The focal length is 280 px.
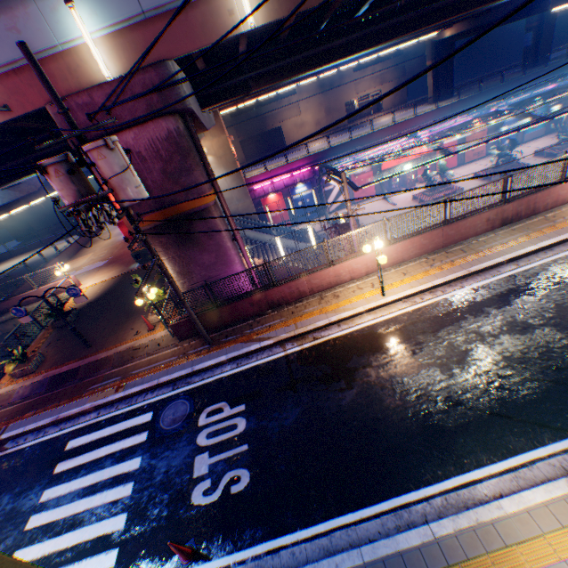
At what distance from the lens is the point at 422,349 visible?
878cm

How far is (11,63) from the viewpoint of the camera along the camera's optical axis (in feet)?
29.1

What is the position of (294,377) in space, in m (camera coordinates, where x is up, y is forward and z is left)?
(-3.06, 9.38, -0.33)

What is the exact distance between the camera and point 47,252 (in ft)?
120

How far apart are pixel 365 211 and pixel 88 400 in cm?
3014

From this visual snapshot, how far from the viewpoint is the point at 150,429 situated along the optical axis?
941 cm

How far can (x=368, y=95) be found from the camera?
4778 cm

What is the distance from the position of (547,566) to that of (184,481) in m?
7.62

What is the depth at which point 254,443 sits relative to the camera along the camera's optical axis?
794cm

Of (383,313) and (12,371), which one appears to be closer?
(383,313)

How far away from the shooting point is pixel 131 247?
8.11 m

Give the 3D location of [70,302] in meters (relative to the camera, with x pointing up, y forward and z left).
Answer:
(-1.27, 19.82, 14.85)

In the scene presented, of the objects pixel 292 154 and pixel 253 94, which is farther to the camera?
pixel 292 154

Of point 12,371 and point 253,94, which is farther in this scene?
point 253,94

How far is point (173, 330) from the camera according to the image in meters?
12.1

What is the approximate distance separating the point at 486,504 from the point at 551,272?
322 inches

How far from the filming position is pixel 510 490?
558cm

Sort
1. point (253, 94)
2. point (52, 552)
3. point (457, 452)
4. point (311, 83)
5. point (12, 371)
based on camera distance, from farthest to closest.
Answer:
point (311, 83)
point (253, 94)
point (12, 371)
point (52, 552)
point (457, 452)

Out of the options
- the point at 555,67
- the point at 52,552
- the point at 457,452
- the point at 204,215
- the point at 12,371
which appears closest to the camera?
the point at 457,452

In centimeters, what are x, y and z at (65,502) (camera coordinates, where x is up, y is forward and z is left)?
(-630, 821, 630)

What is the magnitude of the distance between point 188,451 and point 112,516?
88.6 inches

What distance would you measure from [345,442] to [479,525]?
9.44 ft

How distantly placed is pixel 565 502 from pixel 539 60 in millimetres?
56331
